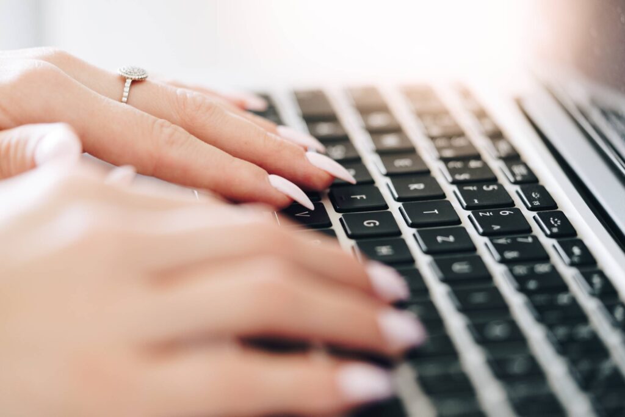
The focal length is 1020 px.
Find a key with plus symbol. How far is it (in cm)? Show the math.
Pixel: (499, 222)
Opposite edges: (469, 218), (528, 223)
Span in pixels = √((528 − 469)² + (223 − 218)²) = 59 px
Physical span ≈ 1.6 cm
Distance from the camera = focal length × physical span ÷ span in pixels = 1020 × 1.6 ÷ 59 = 27.7 cm
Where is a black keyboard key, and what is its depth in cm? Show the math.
Pixel: (517, 249)
Opposite edges: (488, 246), (546, 251)
Span in pixels = √((546 − 488)² + (251 − 246)²) = 58 px
Physical span ≈ 1.4 cm
Distance from the camera = focal length × physical span ÷ span in pixels = 1020 × 1.4 ÷ 58 = 24.6 cm
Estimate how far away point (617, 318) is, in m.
0.234
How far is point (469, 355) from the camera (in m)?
0.225
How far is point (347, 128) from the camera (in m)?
0.312
